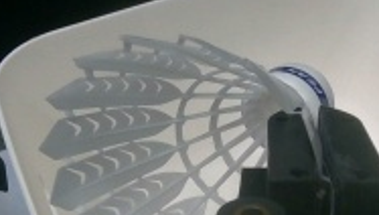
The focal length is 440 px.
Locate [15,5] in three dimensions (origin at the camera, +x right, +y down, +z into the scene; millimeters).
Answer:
(-394, -236, 1108)

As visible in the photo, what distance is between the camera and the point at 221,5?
273 mm

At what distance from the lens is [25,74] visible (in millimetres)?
234

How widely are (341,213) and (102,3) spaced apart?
1186 millimetres

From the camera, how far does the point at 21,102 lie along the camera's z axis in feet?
0.769

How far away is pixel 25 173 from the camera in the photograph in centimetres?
17.8

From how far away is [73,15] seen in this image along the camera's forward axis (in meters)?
1.187

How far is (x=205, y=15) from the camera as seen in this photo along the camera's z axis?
0.272 m

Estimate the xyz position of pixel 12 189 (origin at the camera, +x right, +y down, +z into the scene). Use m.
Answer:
(-0.129, 0.062, 0.354)

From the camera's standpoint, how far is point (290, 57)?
1.084ft

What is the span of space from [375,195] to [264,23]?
0.782 ft

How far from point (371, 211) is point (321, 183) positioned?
0.010m

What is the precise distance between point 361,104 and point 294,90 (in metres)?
0.227

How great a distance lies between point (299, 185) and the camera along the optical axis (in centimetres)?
7.6

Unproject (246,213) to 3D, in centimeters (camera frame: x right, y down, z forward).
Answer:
(1.0, 1.8, 7.2)

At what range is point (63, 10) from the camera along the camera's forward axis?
116.6 centimetres

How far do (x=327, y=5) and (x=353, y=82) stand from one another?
70 mm
